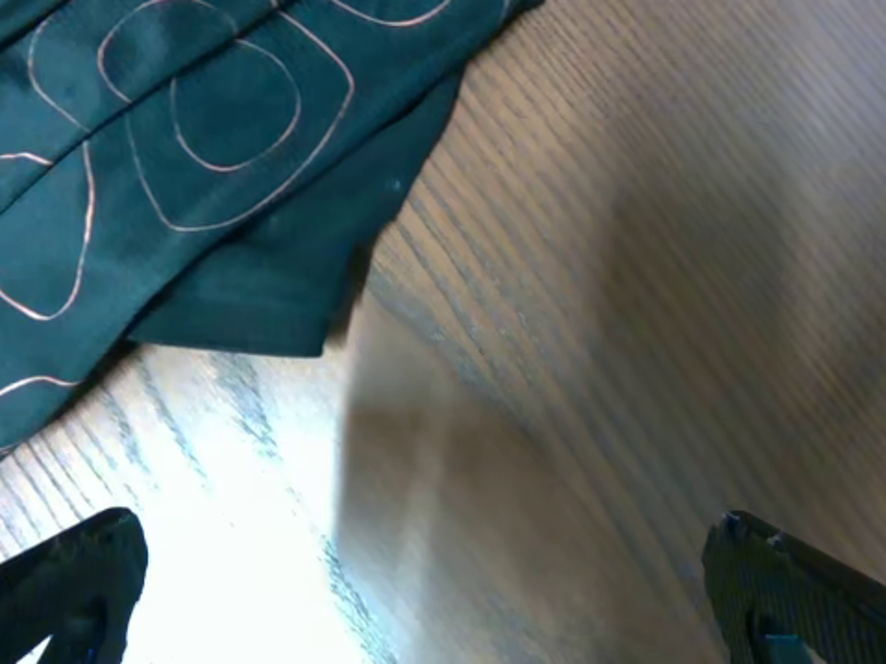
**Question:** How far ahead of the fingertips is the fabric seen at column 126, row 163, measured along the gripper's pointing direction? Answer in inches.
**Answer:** Approximately 3.5 in

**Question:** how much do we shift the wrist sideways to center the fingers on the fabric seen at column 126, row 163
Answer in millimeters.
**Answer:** Left 78 mm

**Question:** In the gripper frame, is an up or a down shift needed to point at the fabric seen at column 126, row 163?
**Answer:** Up

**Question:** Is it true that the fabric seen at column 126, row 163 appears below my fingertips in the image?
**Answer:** No

